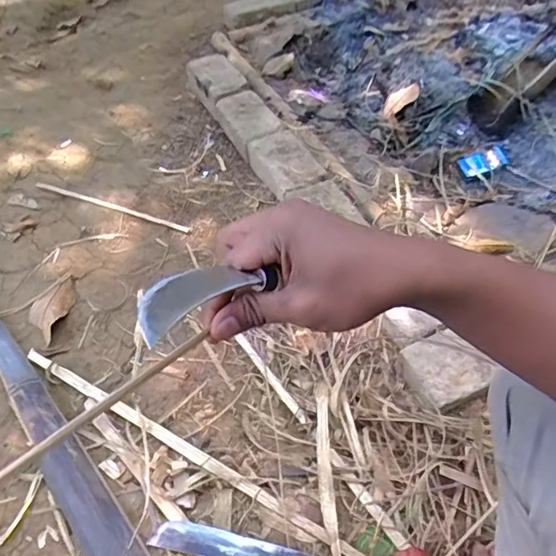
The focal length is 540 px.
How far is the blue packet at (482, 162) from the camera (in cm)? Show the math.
Edges: (459, 170), (506, 155)
Physical span ≈ 11.4 cm
Span in pixels = sqrt((506 - 459)^2 + (170 - 155)^2) = 49 px
Distance from the camera = focal length * physical span / span in pixels = 540 * 11.4 / 49 = 125.6 cm
